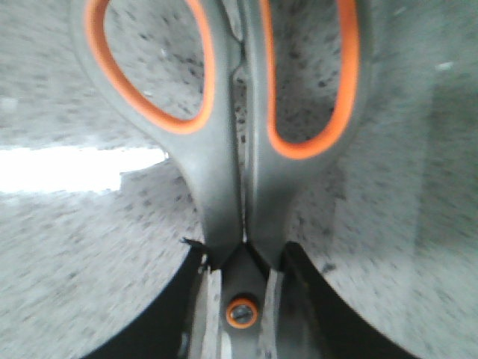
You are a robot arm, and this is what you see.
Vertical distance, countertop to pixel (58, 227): 0.0 centimetres
